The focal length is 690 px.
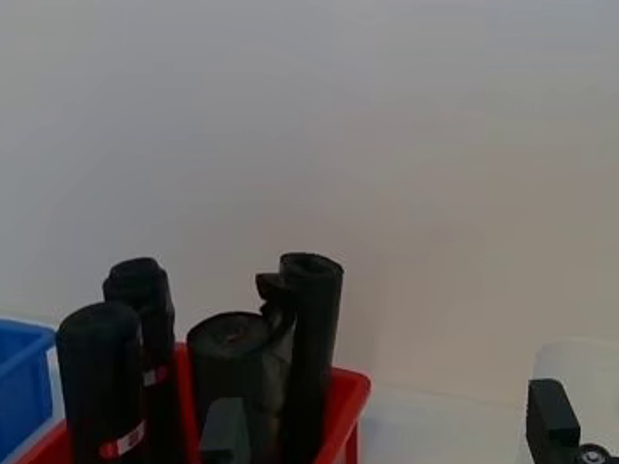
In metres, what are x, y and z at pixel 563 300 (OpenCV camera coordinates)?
(0.196, 0.053, 0.517)

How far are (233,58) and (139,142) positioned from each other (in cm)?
12.3

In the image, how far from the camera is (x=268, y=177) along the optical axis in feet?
1.890

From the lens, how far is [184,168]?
0.604 m

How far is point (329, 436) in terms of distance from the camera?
43.7cm

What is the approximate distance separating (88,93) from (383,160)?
271 millimetres

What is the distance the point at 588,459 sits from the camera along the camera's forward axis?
0.136 meters

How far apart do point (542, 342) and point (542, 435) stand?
16.30 inches

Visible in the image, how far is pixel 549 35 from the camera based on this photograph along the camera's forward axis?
45.4 cm

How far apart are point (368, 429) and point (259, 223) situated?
0.629ft

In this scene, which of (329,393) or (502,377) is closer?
(329,393)

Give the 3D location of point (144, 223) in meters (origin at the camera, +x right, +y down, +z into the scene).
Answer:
(-0.148, -0.009, 0.641)

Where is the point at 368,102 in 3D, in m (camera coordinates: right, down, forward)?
(0.045, -0.099, 0.521)

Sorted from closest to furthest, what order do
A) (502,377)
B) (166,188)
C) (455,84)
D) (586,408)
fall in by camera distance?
1. (586,408)
2. (455,84)
3. (502,377)
4. (166,188)

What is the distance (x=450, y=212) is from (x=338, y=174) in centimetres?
9.4

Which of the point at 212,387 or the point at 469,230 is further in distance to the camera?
the point at 469,230

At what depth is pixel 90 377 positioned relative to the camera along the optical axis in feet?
1.235

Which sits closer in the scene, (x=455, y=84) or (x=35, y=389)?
(x=455, y=84)

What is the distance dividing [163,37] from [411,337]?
1.055 feet

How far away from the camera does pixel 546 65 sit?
462 mm

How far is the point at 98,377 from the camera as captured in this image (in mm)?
377

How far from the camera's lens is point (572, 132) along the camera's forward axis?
0.470 meters

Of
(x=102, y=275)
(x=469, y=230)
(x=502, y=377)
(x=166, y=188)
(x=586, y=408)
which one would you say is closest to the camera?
(x=586, y=408)
